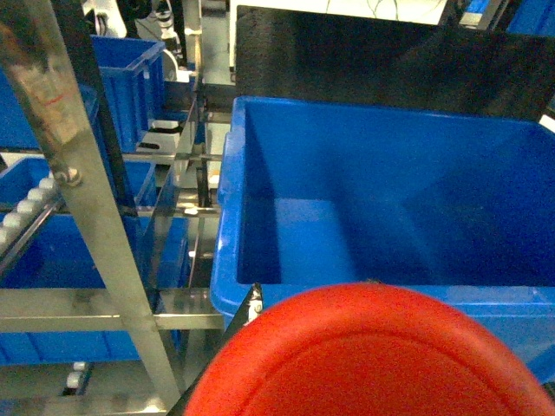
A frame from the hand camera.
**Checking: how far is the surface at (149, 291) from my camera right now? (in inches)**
14.7 in

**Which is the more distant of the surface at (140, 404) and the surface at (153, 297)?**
The surface at (140, 404)

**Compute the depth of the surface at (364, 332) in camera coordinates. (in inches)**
4.2 in

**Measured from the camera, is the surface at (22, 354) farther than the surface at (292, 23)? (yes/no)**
Yes

